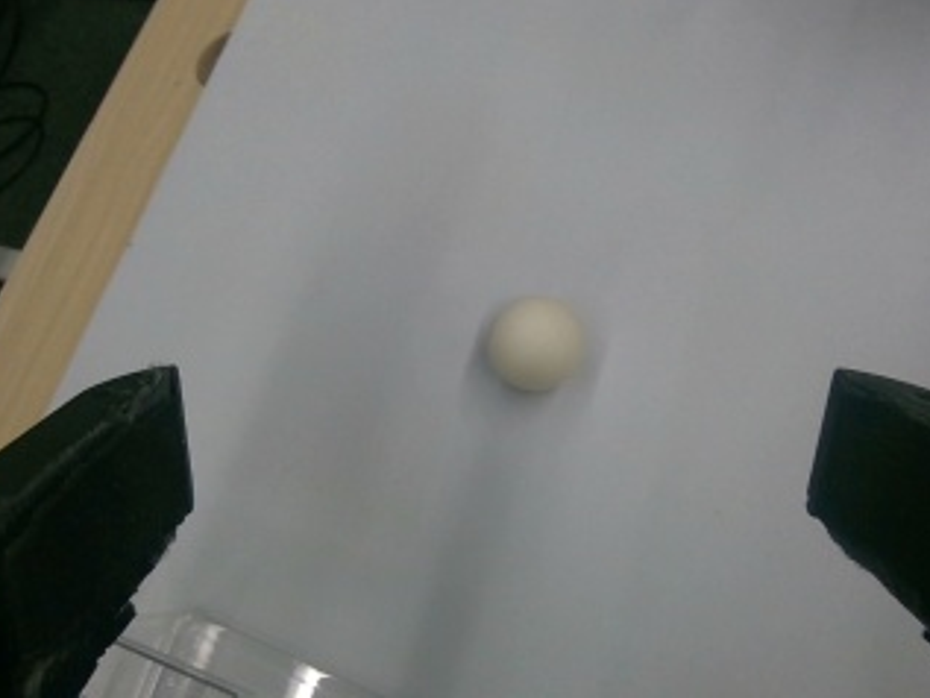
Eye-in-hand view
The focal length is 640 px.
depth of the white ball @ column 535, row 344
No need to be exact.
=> Around 26cm.
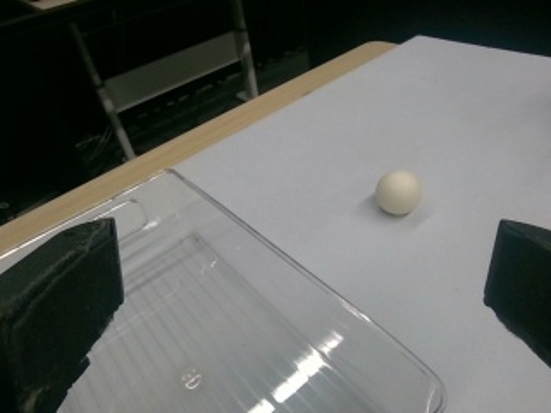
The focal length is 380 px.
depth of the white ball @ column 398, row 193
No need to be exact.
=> Around 32cm.
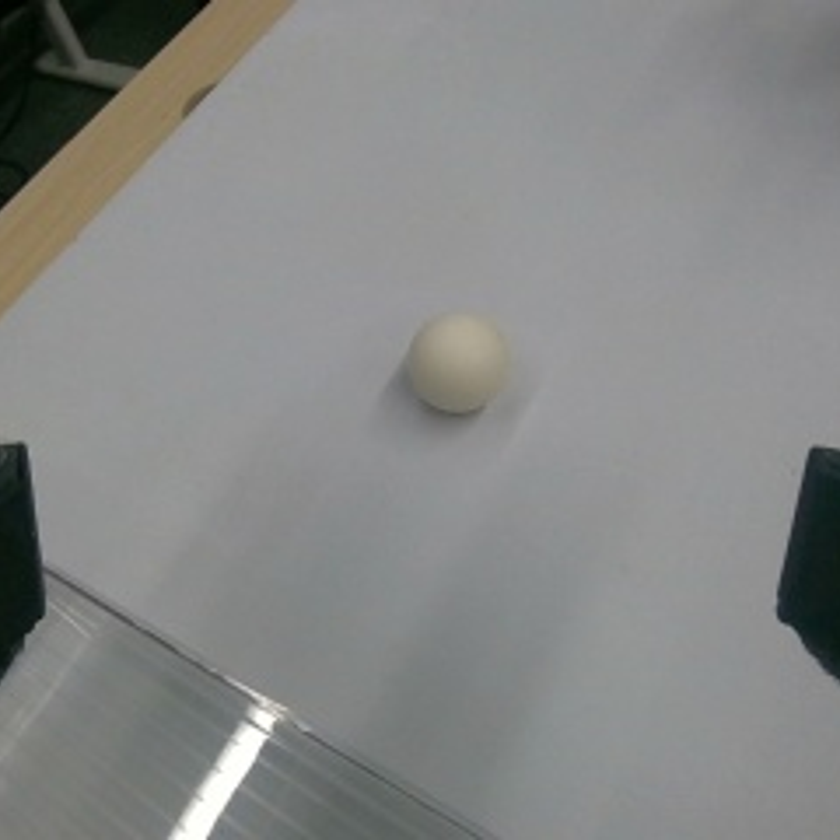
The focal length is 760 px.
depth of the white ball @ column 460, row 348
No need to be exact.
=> Around 29cm.
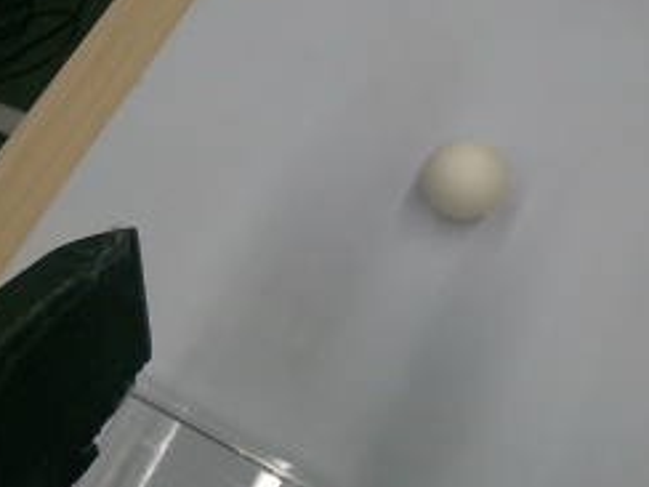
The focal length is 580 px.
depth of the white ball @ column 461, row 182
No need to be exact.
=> Around 27cm.
